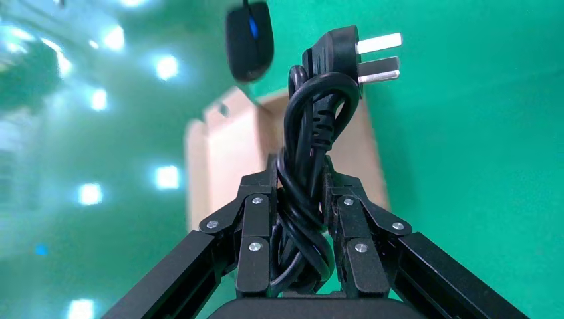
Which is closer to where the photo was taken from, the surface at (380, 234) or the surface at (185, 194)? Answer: The surface at (380, 234) is in front.
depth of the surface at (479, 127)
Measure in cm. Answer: Approximately 41.5 centimetres.
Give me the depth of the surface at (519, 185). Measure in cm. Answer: I'd say 38.7 centimetres.
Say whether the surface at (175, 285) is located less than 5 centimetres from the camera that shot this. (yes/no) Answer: No
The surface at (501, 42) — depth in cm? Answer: Roughly 42.0 centimetres.
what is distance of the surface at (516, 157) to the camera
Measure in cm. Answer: It's about 39.3 centimetres away.
